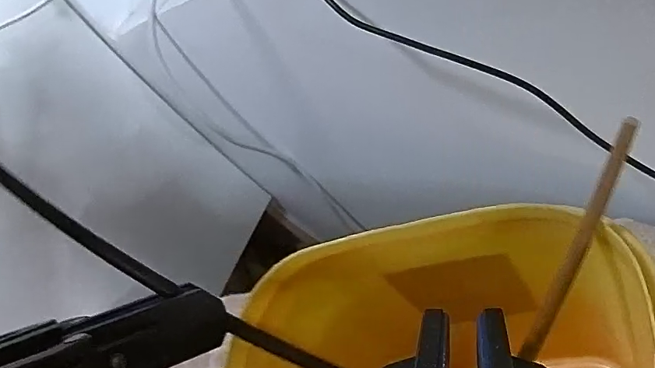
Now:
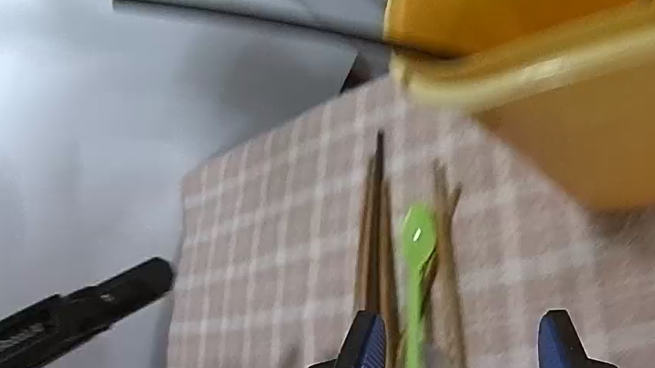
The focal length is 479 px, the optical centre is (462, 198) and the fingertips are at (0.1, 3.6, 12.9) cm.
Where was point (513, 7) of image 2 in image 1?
[378, 338]
